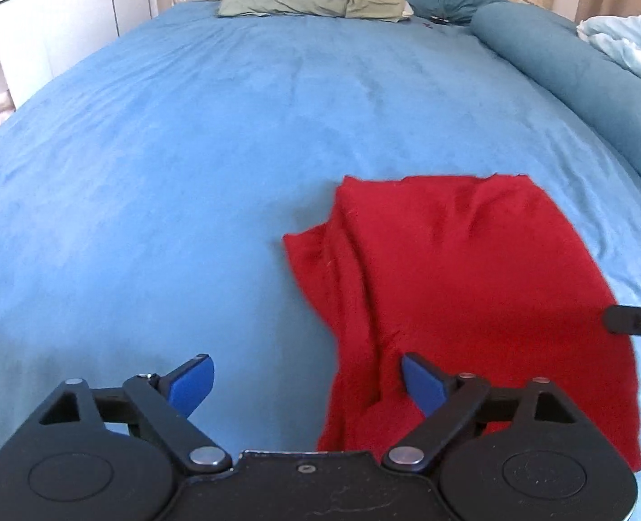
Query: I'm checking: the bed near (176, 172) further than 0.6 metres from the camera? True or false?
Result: false
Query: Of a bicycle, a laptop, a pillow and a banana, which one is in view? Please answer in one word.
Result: Pillow
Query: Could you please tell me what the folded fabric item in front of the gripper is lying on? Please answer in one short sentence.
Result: It is lying on the bed.
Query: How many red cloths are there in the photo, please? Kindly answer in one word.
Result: One
